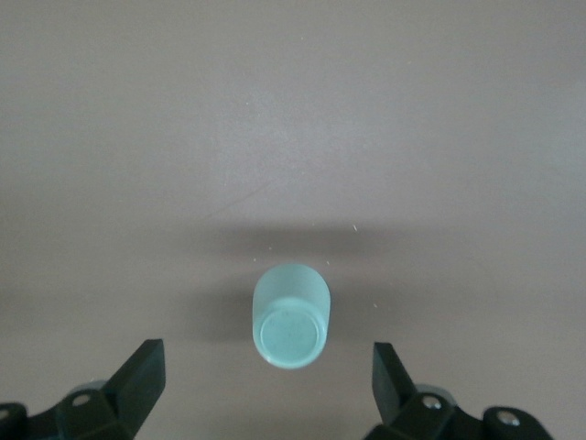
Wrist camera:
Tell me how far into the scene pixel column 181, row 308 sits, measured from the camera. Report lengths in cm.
I'd say 35.0 centimetres.
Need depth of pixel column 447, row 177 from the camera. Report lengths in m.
Around 0.336 metres.
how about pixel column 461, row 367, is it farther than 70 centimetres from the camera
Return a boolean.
false
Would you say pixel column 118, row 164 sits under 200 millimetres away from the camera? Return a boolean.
false
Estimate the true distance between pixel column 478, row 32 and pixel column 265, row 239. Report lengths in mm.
roughly 275 millimetres
